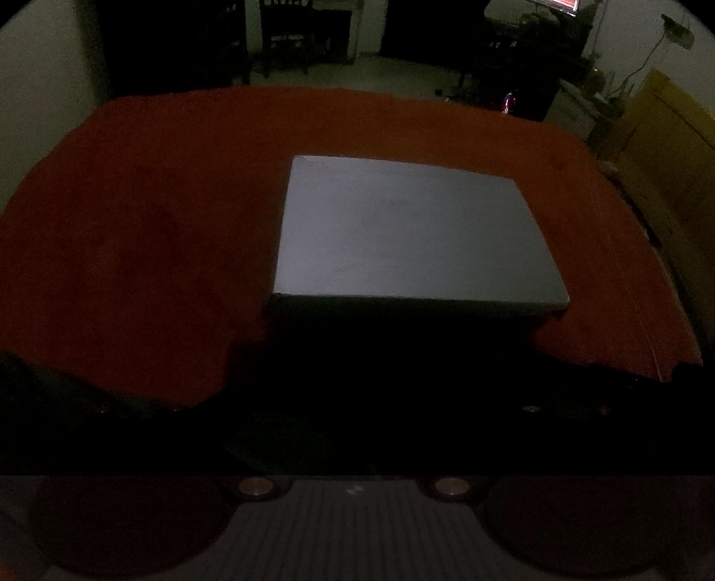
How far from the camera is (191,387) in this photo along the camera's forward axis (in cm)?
39.5

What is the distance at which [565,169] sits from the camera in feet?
2.68

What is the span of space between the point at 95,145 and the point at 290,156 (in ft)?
2.20

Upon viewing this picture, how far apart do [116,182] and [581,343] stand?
40.47 inches

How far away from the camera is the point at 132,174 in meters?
0.62

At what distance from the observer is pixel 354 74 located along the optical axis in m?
2.35

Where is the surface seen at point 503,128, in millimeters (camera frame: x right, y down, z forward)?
(477, -558, 901)

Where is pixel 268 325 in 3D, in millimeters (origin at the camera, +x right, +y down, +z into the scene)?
(-121, 34, 455)

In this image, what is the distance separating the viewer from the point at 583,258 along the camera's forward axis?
1.965 feet

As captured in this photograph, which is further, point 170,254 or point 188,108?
point 188,108

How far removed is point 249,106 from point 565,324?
3.182 ft

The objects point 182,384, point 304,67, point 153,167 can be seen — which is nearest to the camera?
point 182,384

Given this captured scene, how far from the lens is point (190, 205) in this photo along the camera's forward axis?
57.7 centimetres

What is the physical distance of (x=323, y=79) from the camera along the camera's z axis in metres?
2.23

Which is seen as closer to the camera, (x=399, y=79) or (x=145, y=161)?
(x=145, y=161)

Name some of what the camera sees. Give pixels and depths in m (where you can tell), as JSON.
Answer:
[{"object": "yellowish wooden panel", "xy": [670, 148]}, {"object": "red tablecloth", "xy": [133, 246], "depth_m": 0.509}, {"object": "flat pale grey box", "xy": [402, 233]}, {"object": "lit screen", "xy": [558, 4]}]

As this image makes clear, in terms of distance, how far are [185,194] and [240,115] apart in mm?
357

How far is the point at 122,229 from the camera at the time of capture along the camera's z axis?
0.53 metres
